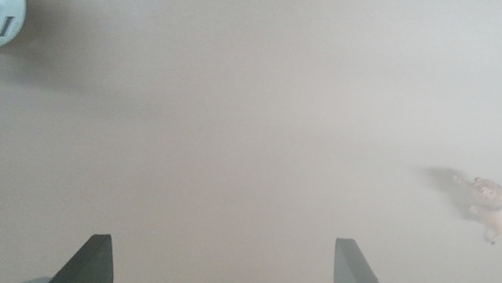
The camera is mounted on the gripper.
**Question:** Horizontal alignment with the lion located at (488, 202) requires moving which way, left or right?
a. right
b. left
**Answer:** a.

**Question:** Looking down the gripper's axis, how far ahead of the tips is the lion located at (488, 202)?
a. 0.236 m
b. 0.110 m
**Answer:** a.

